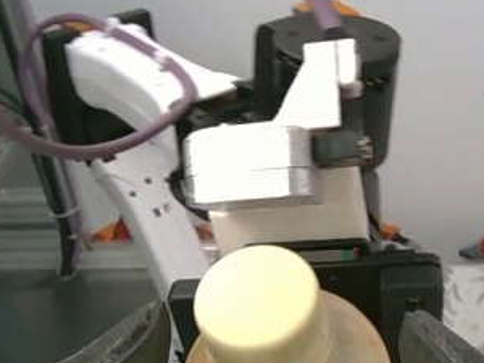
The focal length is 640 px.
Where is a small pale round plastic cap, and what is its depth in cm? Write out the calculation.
Pixel: (262, 320)
Opposite edges: (200, 335), (322, 304)
Apparent span = √((322 - 200)² + (335 - 304)²) = 126 px
Real span ≈ 2.8 cm
Depth = focal length · real span / apparent span = 640 · 2.8 / 126 = 14.2 cm
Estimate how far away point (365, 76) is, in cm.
26.9
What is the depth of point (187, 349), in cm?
24.4
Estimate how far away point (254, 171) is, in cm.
20.3
